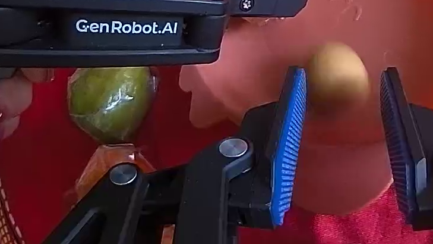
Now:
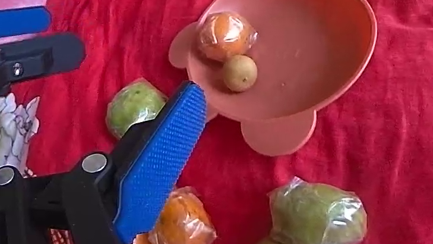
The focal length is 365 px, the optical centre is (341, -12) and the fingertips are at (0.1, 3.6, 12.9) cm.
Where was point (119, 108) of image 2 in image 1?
[82, 85]
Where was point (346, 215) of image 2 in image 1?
out of view
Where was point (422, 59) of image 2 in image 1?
out of view
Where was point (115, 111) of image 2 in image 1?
[76, 90]
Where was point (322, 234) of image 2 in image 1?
out of view
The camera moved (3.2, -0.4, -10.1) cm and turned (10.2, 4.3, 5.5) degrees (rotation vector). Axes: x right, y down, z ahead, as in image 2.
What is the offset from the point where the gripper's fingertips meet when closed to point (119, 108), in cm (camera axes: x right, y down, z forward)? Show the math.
Match in image 1: (82, 85)
Lens distortion: significant, but it mostly cancels in the depth
With the camera's turn undone = (82, 85) rotated by (-10.2, -4.3, -5.5) degrees = (32, 198)
Parallax in y = 198 − 108 = 90 px
Pixels from centre = 198 − (-12) = 210 px
Depth = (focal length × move down − pixels from centre × move ahead) ÷ parallax = (365 × (-0.4) − 210 × (-10.1)) ÷ 90 = (-146 − (-2121)) ÷ 90 = 1975 ÷ 90 = 21.9 cm
Right of the camera ≈ -16.1 cm
Down from the camera ≈ 8.6 cm
Offset = (right, down, depth) − fingertips = (-16.1, 8.6, 21.9) − (0.1, 3.6, 12.9) = (-16.2, 5.0, 9.0) cm
If I closed now, would that point be between the fingertips? no
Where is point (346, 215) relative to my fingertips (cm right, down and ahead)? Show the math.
Match in image 1: out of view, so can't triangulate
Depth ≈ 15.4 cm
Right of the camera ≈ 0.2 cm
Down from the camera ≈ 11.1 cm
Offset = (right, down, depth) − fingertips = (0.2, 11.1, 15.4) − (0.1, 3.6, 12.9) = (0.1, 7.5, 2.5) cm
If I closed now, would that point be between the fingertips? no
